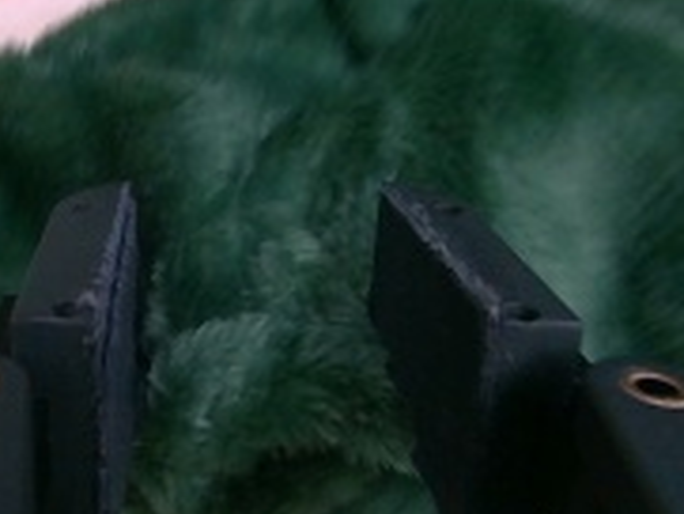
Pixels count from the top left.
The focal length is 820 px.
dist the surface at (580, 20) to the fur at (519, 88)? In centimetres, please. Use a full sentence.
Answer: The fur at (519, 88) lies at a distance from the surface at (580, 20) of about 1.2 centimetres.
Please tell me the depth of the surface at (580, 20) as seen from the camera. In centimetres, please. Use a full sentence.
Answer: Relative to the camera, the surface at (580, 20) sits at a depth of 11.8 centimetres.
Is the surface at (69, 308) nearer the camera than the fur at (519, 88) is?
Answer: yes
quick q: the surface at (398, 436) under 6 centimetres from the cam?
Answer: no
